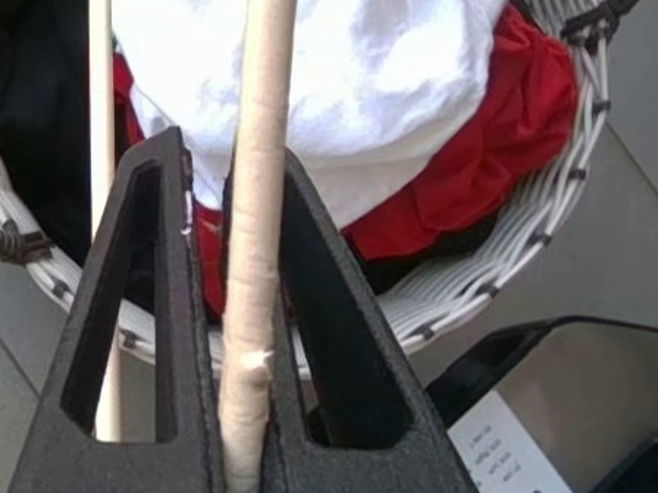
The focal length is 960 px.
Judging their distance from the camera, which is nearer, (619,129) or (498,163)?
(498,163)

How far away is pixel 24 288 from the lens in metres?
0.752

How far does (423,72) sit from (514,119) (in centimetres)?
11.1

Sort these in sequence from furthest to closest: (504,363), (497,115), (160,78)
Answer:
(504,363) > (497,115) > (160,78)

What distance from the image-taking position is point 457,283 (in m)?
0.549

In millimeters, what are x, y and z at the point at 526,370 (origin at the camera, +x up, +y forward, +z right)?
(-75, 633, 115)

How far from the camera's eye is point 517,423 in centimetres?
62.4

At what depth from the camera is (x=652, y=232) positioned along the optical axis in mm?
1002

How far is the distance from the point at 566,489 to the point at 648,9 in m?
0.584

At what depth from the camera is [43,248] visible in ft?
1.504

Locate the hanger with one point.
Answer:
[269, 28]

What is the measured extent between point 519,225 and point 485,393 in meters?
0.118

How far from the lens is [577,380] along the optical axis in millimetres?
649

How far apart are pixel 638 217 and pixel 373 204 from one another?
1.910ft

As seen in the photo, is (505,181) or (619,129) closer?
(505,181)

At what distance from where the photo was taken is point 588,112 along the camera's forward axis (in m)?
0.570

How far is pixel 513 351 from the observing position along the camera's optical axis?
651mm

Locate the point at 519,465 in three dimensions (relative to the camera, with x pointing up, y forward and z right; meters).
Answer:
(-0.130, 0.620, 0.108)
